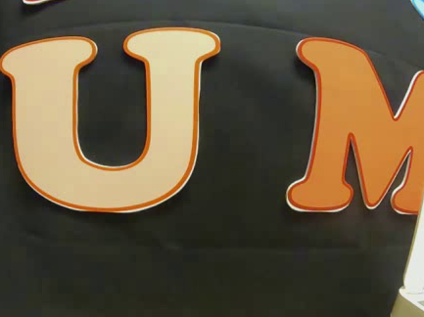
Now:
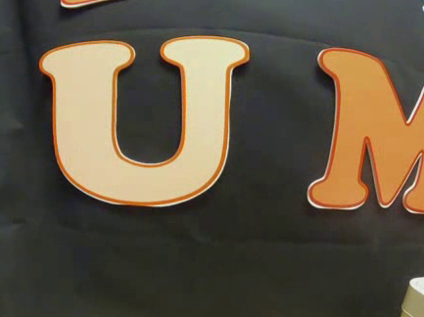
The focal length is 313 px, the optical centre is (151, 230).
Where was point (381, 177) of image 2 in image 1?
[367, 176]
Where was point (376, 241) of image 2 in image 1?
[363, 245]
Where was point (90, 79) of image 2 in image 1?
[50, 78]
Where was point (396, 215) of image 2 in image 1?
[383, 217]
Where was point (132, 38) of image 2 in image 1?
[95, 33]
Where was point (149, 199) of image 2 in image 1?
[114, 204]
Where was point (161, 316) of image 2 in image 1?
out of view
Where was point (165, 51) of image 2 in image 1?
[130, 45]
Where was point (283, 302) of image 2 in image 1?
[263, 310]
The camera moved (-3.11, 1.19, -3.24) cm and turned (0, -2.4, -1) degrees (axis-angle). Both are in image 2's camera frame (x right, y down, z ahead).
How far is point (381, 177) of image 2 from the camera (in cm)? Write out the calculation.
Same point in image 1: (367, 176)
Lens distortion: too large to triangulate
Depth by eye ≈ 43.1 cm
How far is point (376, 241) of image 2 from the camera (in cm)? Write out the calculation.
Same point in image 1: (363, 245)
Lens distortion: too large to triangulate
Depth by eye ≈ 47.8 cm
